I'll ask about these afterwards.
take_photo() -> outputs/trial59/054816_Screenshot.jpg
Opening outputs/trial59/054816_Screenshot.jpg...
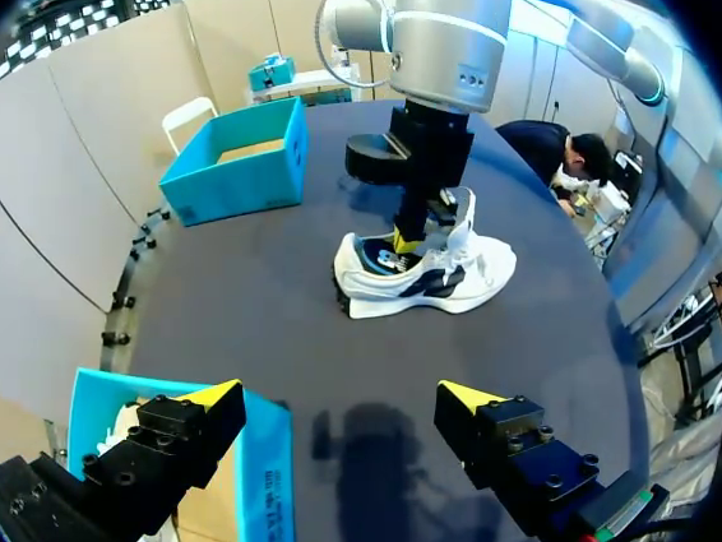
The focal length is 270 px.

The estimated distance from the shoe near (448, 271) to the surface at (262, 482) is 332 mm.
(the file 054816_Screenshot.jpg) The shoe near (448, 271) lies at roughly 348 mm from the camera.
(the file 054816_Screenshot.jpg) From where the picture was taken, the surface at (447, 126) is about 206 mm away.
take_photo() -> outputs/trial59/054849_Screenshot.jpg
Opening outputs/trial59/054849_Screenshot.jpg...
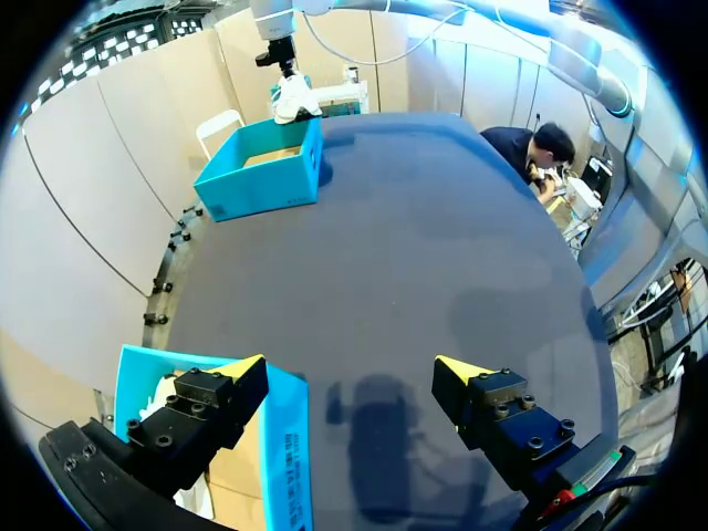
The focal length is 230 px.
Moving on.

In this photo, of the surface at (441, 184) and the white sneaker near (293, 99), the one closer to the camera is the white sneaker near (293, 99).
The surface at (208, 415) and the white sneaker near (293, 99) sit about 572 mm from each other.
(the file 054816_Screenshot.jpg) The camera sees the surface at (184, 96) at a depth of 1867 mm.
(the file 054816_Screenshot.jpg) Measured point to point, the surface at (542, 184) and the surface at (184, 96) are 3021 mm apart.
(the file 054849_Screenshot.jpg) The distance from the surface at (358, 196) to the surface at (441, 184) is 227 mm.
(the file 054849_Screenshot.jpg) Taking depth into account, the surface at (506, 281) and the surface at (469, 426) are 408 mm apart.
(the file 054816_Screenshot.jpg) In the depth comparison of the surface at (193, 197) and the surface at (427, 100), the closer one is the surface at (427, 100).
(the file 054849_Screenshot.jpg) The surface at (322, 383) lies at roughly 327 mm from the camera.
